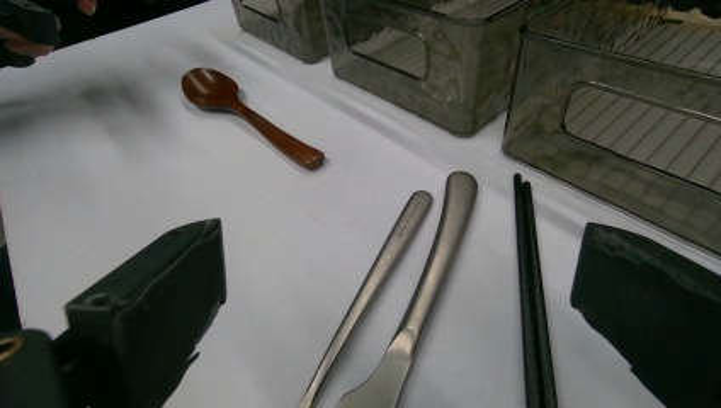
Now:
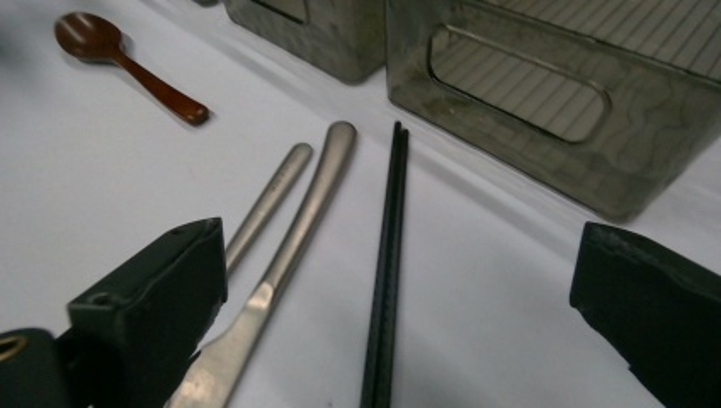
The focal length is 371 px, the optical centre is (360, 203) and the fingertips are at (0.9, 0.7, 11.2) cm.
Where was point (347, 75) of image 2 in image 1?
[459, 128]
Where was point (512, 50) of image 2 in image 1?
[674, 105]
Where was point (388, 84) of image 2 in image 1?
[504, 137]
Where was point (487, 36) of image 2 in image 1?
[640, 92]
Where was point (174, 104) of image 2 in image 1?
[291, 149]
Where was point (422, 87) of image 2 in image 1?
[543, 141]
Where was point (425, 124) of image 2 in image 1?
[544, 177]
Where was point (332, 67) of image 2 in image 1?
[443, 120]
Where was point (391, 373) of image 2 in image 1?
out of view
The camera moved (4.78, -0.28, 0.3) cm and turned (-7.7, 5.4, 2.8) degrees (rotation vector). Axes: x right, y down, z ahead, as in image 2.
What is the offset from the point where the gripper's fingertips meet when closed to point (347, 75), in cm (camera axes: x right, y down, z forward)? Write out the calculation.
In image 1: (459, 128)
Lens distortion: small
Without the rotation = (459, 128) rotated by (7.7, -5.4, -2.8) degrees = (420, 72)
Parallax in x = 420 − 347 = 73 px
Pixels from centre = 420 − 360 = 60 px
Depth = (focal length × move right − pixels from centre × move ahead) ÷ parallax = (371 × 4.78 − 60 × 0.3) ÷ 73 = (1773.38 − 18) ÷ 73 = 1755.38 ÷ 73 = 24.0 cm
Right of the camera = (x − centre x) × depth ÷ focal length = (347 − 360) × 24.0 ÷ 371 = -0.8 cm
Down from the camera = (y − centre y) × depth ÷ focal length = (75 − 203) × 24.0 ÷ 371 = -8.3 cm
Offset = (right, down, depth) − fingertips = (-0.8, -8.3, 24.0) − (0.9, 0.7, 11.2) = (-1.7, -9.0, 12.8) cm
Between the fingers? no
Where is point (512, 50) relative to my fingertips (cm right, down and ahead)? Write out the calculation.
In image 1: (674, 105)
Lens distortion: small
Without the rotation = (674, 105) rotated by (7.7, -5.4, -2.8) degrees = (625, 44)
Parallax in x = 625 − 512 = 113 px
Pixels from centre = 625 − 360 = 265 px
Depth = (focal length × move right − pixels from centre × move ahead) ÷ parallax = (371 × 4.78 − 265 × 0.3) ÷ 113 = (1773.38 − 79.5) ÷ 113 = 1693.88 ÷ 113 = 15.0 cm
Right of the camera = (x − centre x) × depth ÷ focal length = (512 − 360) × 15.0 ÷ 371 = 6.1 cm
Down from the camera = (y − centre y) × depth ÷ focal length = (50 − 203) × 15.0 ÷ 371 = -6.2 cm
Offset = (right, down, depth) − fingertips = (6.1, -6.2, 15.0) − (0.9, 0.7, 11.2) = (5.2, -6.9, 3.8) cm
Between the fingers? no
